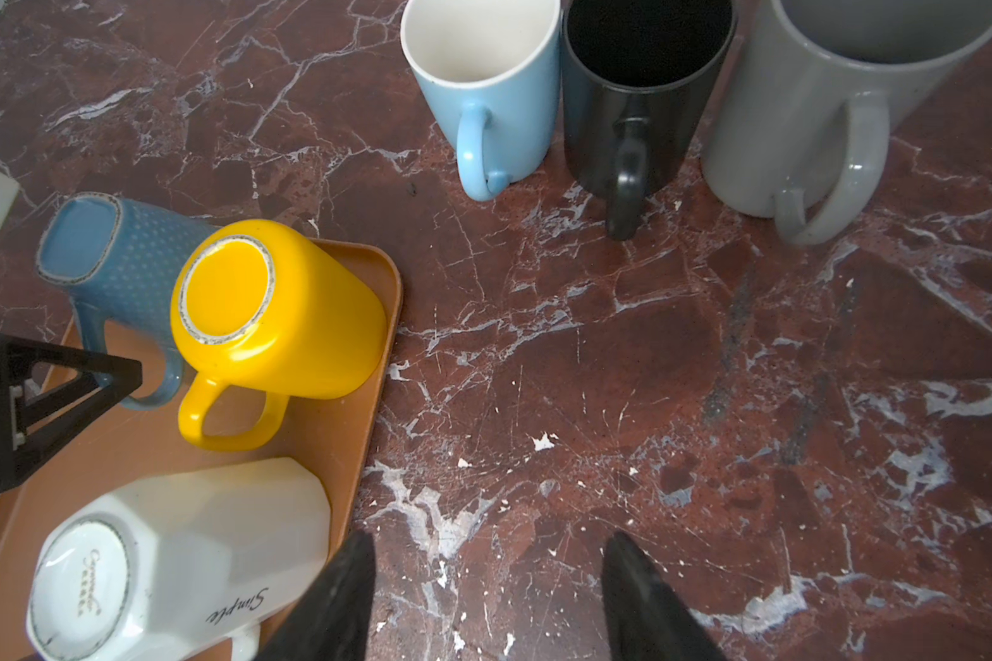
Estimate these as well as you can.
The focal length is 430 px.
### If you scanned the image starting at its right edge, which would you reach last, the black mug near (647,21) or the blue mug near (116,248)?
(A) the black mug (B) the blue mug
(B)

### Is the list [the blue mug near (116,248), the black mug near (647,21)] already sorted by image x from largest to smallest, with x growing rightward?
(A) no (B) yes
(A)

